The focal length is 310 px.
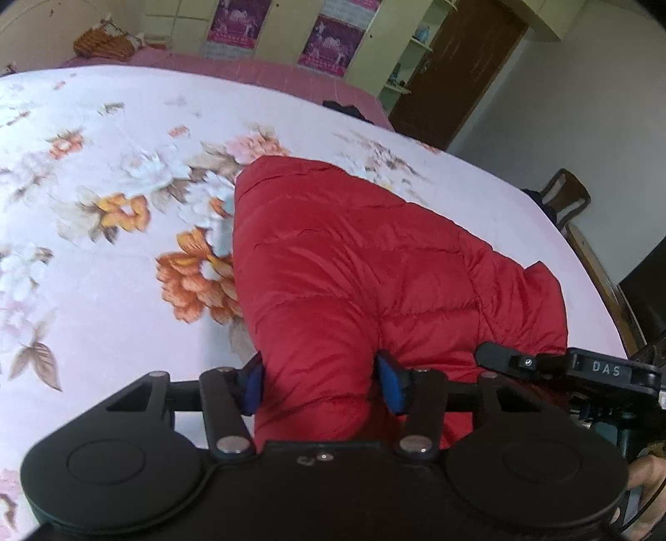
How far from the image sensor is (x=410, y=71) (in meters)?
2.357

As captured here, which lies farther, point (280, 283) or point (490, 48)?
point (490, 48)

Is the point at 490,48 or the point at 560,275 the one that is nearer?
the point at 560,275

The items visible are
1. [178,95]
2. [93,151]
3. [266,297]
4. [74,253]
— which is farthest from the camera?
[178,95]

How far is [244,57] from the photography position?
1.808 meters

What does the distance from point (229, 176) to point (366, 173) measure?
221mm

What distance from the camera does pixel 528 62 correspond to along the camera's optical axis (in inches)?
78.35

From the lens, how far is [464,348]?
191 millimetres

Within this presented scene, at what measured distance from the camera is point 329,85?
5.130 feet

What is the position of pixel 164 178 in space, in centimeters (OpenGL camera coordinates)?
(-17.6, 11.3, -29.2)

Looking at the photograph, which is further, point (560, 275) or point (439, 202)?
point (560, 275)

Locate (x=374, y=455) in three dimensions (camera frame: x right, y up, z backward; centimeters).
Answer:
(1.1, -3.7, -5.8)

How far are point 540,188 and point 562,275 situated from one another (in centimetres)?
206.1

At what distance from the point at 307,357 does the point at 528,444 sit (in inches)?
3.55

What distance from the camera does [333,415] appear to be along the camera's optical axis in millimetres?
113

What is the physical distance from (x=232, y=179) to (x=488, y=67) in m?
3.370

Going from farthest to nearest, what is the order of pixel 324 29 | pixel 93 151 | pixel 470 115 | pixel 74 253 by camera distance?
1. pixel 470 115
2. pixel 324 29
3. pixel 93 151
4. pixel 74 253

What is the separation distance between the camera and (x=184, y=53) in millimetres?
1669

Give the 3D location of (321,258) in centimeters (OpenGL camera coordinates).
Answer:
(-0.2, 1.2, -16.1)

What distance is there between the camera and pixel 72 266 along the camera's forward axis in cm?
19.0

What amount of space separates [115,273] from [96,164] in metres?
0.168

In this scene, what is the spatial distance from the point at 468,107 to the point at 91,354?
141.60 inches

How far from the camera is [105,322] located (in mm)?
181
